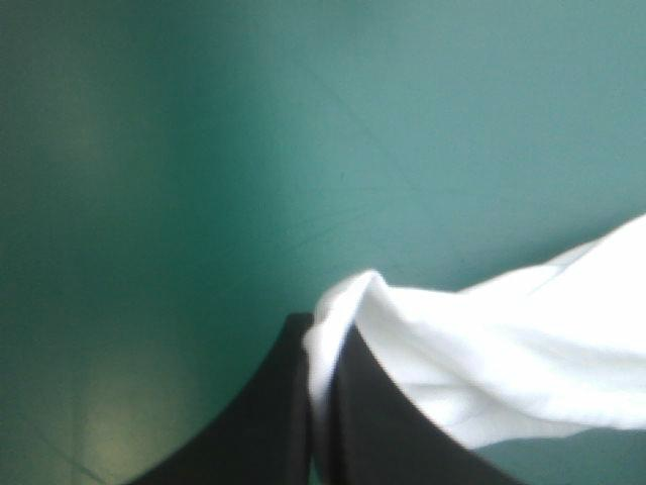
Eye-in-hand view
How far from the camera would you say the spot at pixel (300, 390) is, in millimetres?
87 mm.
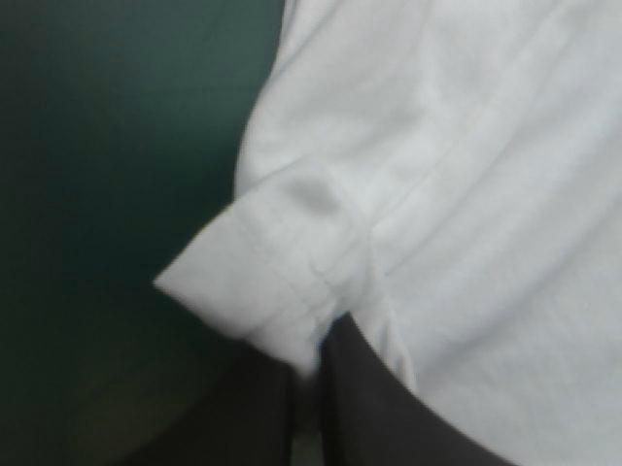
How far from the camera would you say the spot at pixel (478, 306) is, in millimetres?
134 mm.
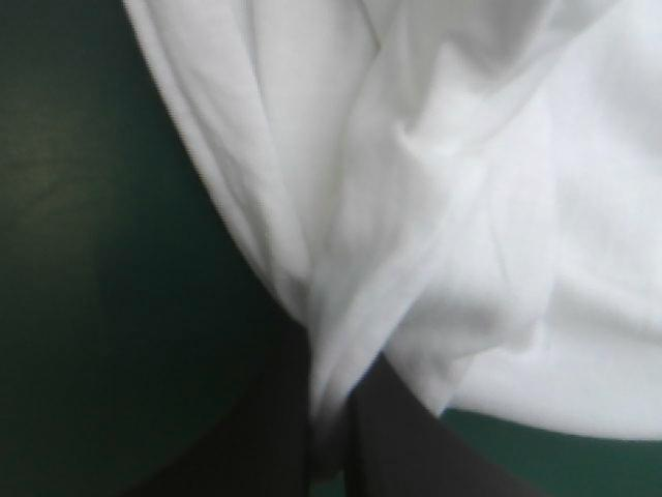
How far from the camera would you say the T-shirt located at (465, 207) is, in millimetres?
110 mm.
